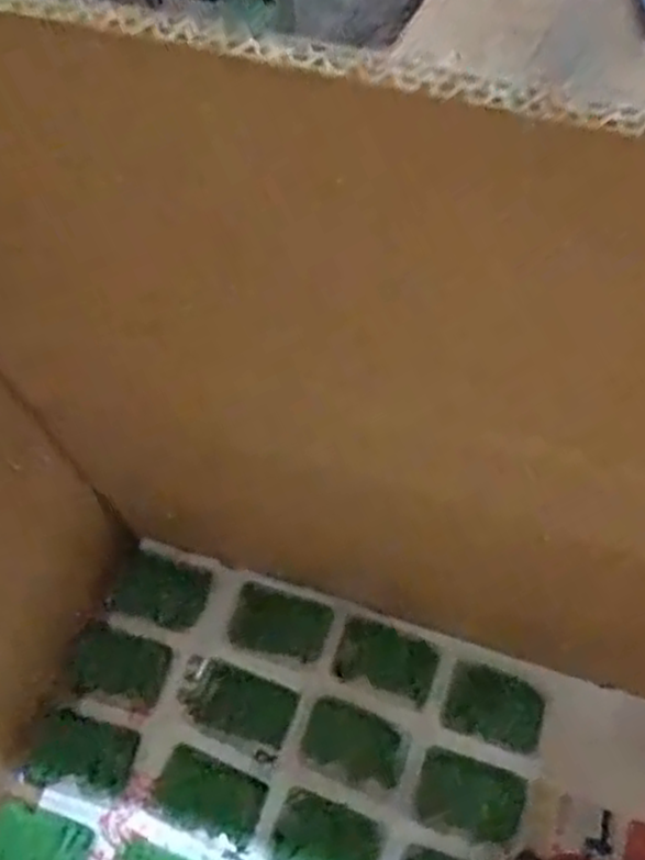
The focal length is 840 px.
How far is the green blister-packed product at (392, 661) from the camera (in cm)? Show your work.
Edges: (339, 643), (433, 676)
True size ≈ 6.4 cm
Size in the image = √((433 − 339)² + (676 − 643)²) = 100 px
Distance = focal length × true size / size in the image = 840 × 6.4 / 100 = 53.8 cm
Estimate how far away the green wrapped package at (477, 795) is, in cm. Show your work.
Edges: (418, 781), (522, 814)
True size ≈ 6.7 cm
Size in the image = √((522 − 418)² + (814 − 781)²) = 109 px
Distance = focal length × true size / size in the image = 840 × 6.7 / 109 = 51.6 cm
